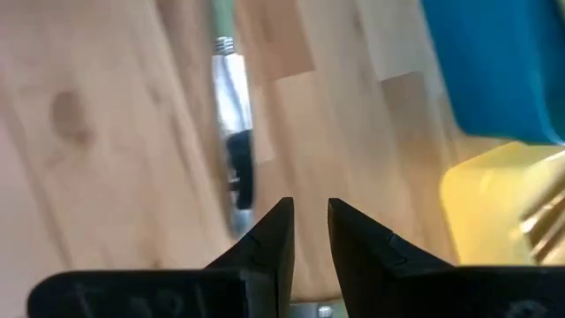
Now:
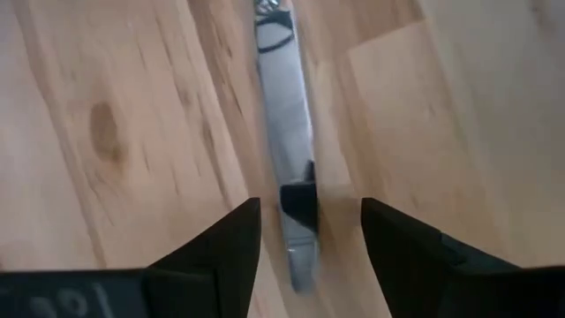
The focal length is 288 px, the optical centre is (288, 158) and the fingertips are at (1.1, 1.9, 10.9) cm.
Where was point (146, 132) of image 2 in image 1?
[115, 121]
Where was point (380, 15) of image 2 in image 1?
[295, 62]
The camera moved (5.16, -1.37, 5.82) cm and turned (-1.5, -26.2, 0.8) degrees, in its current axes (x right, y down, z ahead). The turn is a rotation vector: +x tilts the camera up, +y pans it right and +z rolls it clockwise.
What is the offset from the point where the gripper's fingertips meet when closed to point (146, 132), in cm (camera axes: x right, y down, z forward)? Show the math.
Same point in image 1: (115, 121)
Lens distortion: small
Corrected for the turn = (115, 121) rotated by (1.5, 26.2, -0.8) degrees = (263, 120)
Parallax in x = 263 - 146 = 117 px
Pixels from centre = 263 - 288 = -25 px
Depth = (focal length * move right - pixels from centre * move ahead) / parallax = (288 * 5.16 - (-25) * 5.82) / 117 = (1486.08 - (-145.5)) / 117 = 1631.58 / 117 = 13.9 cm
Right of the camera = (x - centre x) * depth / focal length = (146 - 288) * 13.9 / 288 = -6.9 cm
Down from the camera = (y - centre y) * depth / focal length = (132 - 158) * 13.9 / 288 = -1.3 cm
Offset = (right, down, depth) - fingertips = (-6.9, -1.3, 13.9) - (1.1, 1.9, 10.9) = (-8.0, -3.2, 3.0) cm
Between the fingers? no
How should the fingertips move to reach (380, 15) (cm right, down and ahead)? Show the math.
Same point in image 1: (295, 62)
Lens distortion: small
Corrected for the turn = (295, 62) rotated by (1.5, 26.2, -0.8) degrees = (438, 39)
Parallax in x = 438 - 380 = 58 px
Pixels from centre = 438 - 288 = 150 px
Depth = (focal length * move right - pixels from centre * move ahead) / parallax = (288 * 5.16 - 150 * 5.82) / 58 = (1486.08 - 873) / 58 = 613.08 / 58 = 10.6 cm
Right of the camera = (x - centre x) * depth / focal length = (380 - 288) * 10.6 / 288 = 3.4 cm
Down from the camera = (y - centre y) * depth / focal length = (15 - 158) * 10.6 / 288 = -5.3 cm
Offset = (right, down, depth) - fingertips = (3.4, -5.3, 10.6) - (1.1, 1.9, 10.9) = (2.3, -7.2, -0.3) cm
Between the fingers? no
